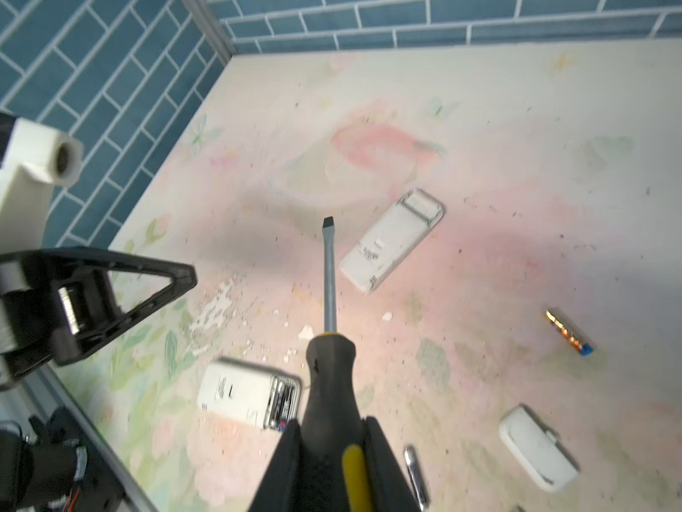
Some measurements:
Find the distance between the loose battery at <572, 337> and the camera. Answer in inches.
10 in.
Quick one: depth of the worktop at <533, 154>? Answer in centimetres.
It's roughly 35 cm from the lens.
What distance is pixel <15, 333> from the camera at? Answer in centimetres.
14 cm.
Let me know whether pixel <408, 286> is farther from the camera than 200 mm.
yes
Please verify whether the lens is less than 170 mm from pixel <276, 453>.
yes
